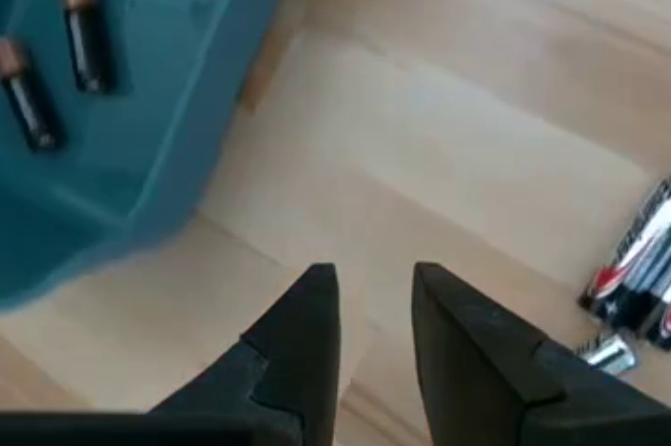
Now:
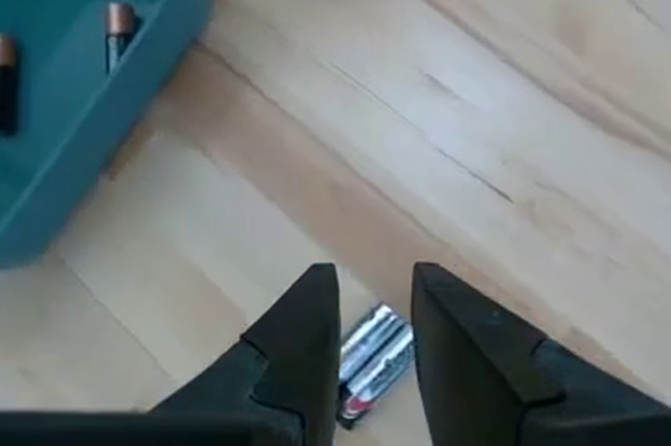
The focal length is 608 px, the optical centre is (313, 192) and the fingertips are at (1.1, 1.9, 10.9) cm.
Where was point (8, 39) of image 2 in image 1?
out of view
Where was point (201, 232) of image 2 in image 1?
[393, 148]
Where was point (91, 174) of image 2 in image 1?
[228, 111]
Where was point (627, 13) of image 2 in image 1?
out of view
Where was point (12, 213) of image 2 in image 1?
[148, 184]
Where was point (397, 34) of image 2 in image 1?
out of view
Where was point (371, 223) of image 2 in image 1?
[628, 77]
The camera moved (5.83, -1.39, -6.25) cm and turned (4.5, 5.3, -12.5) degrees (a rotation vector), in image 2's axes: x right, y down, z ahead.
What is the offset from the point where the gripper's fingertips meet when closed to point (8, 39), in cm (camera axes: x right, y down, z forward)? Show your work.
Same point in image 1: out of view, so can't triangulate
Depth by eye ≈ 30.0 cm
Right of the camera ≈ -15.2 cm
Down from the camera ≈ -7.6 cm
From the fingertips = (right, down, depth) − fingertips = (-15.2, -7.6, 30.0) − (1.1, 1.9, 10.9) = (-16.3, -9.5, 19.1) cm
Would the fingertips close on that exact spot? no
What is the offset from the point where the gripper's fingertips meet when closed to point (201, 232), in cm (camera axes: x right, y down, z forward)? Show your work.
Same point in image 1: (393, 148)
Lens distortion: small
Without the rotation = (393, 148) rotated by (-4.5, -5.3, 12.5) degrees = (339, 208)
Parallax in x = 339 − 201 = 138 px
Pixels from centre = 339 − 313 = 26 px
Depth = (focal length × move right − pixels from centre × move ahead) / parallax = (608 × 5.83 − 26 × (-6.25)) / 138 = (3544.64 − (-162.5)) / 138 = 3707.14 / 138 = 26.9 cm
Right of the camera = (x − centre x) × depth / focal length = (201 − 313) × 26.9 / 608 = -5.0 cm
Down from the camera = (y − centre y) × depth / focal length = (232 − 192) × 26.9 / 608 = 1.8 cm
From the fingertips = (right, down, depth) − fingertips = (-5.0, 1.8, 26.9) − (1.1, 1.9, 10.9) = (-6.1, -0.1, 16.0) cm
Would the fingertips close on that exact spot? no
